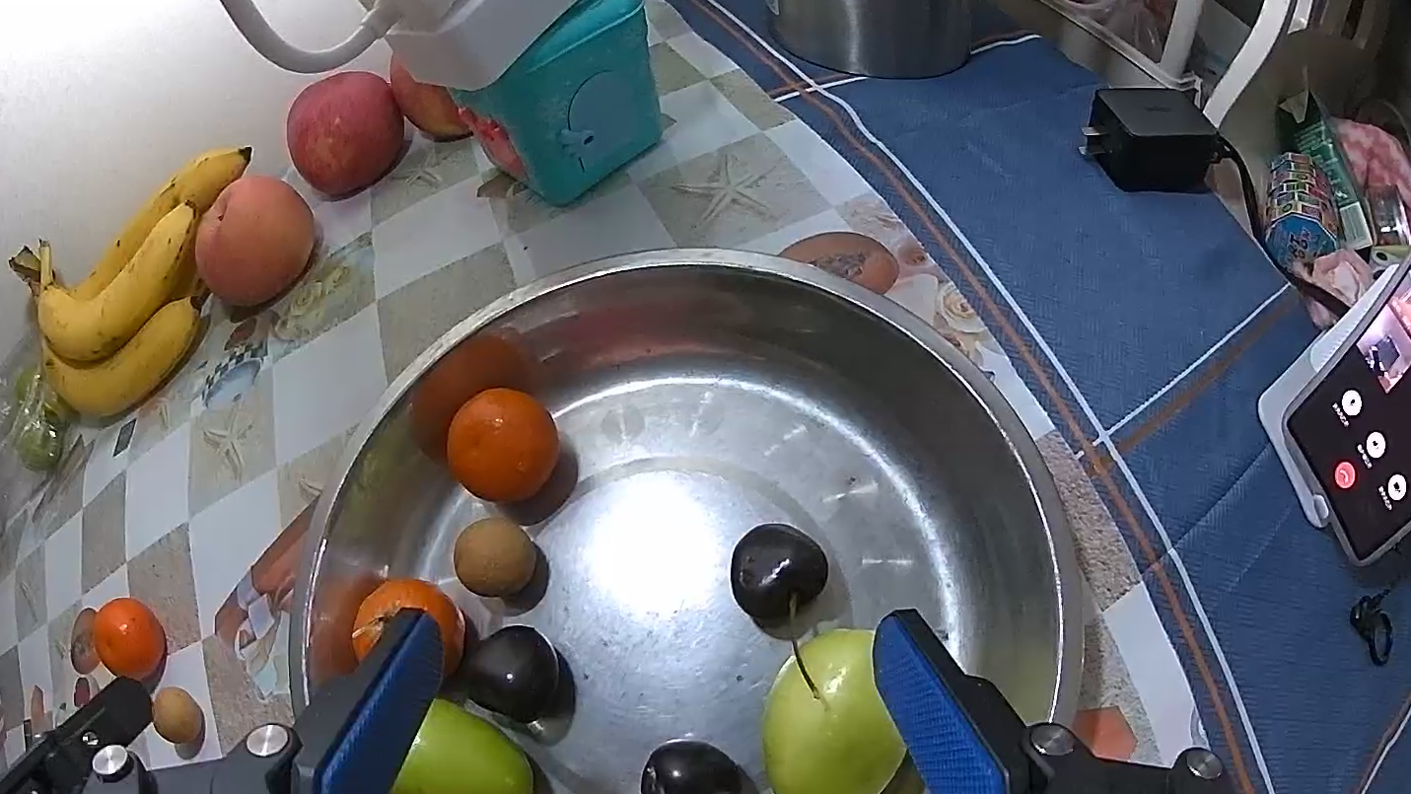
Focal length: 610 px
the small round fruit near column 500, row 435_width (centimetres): 4
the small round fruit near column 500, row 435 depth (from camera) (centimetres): 18
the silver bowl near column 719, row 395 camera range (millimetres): 205
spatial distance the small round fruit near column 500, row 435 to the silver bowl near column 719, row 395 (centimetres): 7
